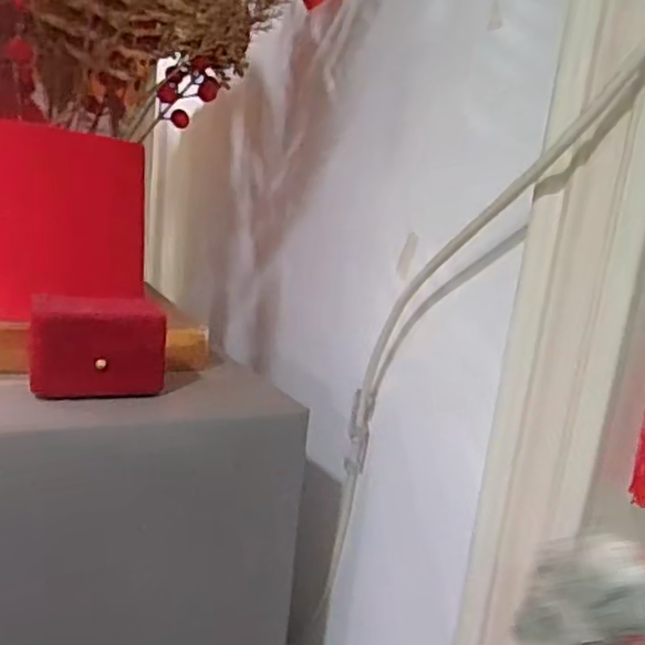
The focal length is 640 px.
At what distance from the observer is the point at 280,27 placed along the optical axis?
63.0cm

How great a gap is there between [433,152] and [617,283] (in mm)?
174

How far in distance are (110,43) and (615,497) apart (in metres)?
0.42

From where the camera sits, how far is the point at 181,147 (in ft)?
3.05

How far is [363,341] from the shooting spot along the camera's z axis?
0.49 meters

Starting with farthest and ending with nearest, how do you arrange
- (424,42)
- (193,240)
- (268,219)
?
(193,240) > (268,219) > (424,42)

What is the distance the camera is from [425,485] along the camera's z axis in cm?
42.7

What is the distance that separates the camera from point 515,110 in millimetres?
349

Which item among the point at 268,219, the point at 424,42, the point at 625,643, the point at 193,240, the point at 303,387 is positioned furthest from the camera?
the point at 193,240

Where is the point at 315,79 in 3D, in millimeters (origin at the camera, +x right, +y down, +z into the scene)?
(-3, -207, 574)

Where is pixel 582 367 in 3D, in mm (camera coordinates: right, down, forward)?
(130, 23, 305)

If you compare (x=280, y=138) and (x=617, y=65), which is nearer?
(x=617, y=65)

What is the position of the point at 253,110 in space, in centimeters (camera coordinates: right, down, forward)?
(-6.8, -21.8, 69.7)

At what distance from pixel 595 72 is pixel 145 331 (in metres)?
0.28

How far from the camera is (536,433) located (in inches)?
12.79

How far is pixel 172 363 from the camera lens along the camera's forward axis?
494 millimetres

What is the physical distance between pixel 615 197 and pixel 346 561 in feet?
1.16

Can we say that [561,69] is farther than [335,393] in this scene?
No

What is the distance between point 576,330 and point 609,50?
0.428 ft

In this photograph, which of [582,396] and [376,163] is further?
[376,163]

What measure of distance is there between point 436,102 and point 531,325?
177 mm

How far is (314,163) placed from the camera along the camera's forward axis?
0.58 m

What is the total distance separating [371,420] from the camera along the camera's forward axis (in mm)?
484
